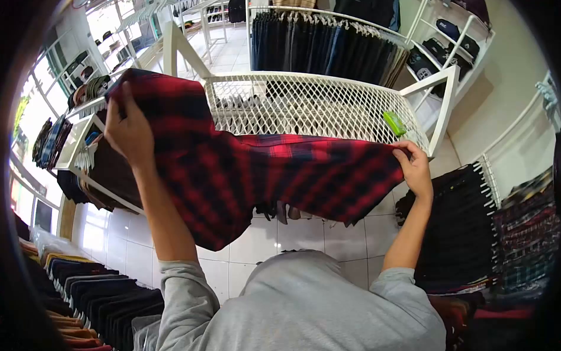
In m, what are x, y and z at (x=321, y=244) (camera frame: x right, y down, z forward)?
(0.341, 0.587, 1.440)

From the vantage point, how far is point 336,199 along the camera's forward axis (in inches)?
23.39

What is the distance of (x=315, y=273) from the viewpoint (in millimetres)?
324

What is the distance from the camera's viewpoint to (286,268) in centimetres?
36.7

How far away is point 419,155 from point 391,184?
0.159 m

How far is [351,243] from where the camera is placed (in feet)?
4.785

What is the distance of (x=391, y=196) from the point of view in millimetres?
1609

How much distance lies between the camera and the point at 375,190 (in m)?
0.473

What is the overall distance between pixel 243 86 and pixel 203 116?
475mm

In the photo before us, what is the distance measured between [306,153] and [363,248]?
1.478 meters

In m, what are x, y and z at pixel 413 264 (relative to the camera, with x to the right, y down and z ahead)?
(0.302, 0.206, 0.300)

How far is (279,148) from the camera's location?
1.043 ft

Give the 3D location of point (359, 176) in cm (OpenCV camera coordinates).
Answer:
(20.8, 0.4, 44.8)

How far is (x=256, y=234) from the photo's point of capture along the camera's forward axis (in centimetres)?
144.5

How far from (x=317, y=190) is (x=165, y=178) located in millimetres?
469

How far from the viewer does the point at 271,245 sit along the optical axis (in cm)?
145.3

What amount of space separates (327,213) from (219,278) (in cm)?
113.9
